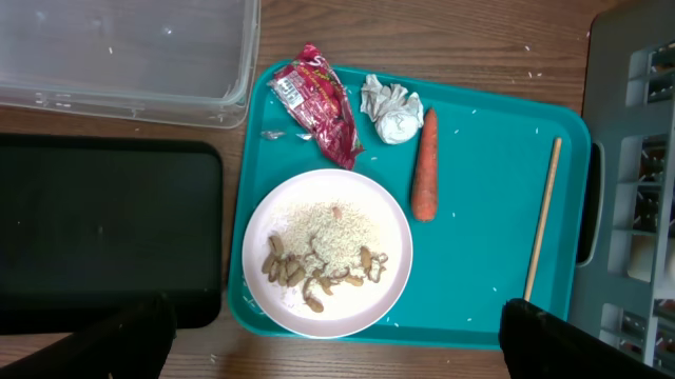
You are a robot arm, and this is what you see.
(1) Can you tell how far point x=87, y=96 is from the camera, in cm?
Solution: about 30.6 cm
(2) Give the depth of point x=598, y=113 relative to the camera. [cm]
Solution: about 41.4 cm
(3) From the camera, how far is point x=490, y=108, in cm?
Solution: about 41.4 cm
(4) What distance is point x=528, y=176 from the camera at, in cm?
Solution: about 42.5 cm
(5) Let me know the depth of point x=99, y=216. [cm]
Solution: about 35.5 cm
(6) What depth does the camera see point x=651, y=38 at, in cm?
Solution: about 36.5 cm
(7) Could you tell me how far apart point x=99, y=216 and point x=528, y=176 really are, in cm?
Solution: about 49.4 cm
